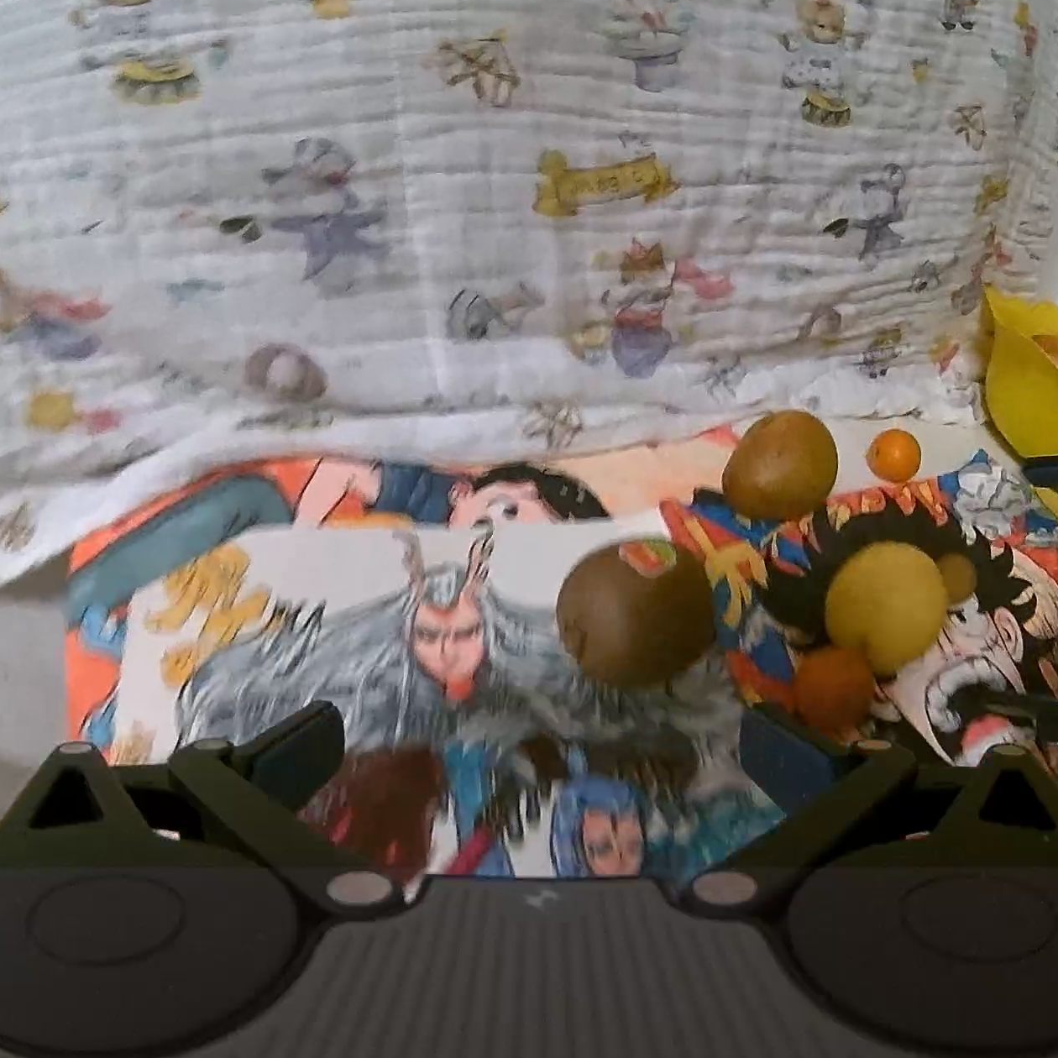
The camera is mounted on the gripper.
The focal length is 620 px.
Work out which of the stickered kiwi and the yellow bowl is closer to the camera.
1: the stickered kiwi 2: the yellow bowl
1

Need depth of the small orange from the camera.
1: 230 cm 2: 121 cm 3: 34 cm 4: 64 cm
3

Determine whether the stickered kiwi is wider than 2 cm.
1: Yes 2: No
1

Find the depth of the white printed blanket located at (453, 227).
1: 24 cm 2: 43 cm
1

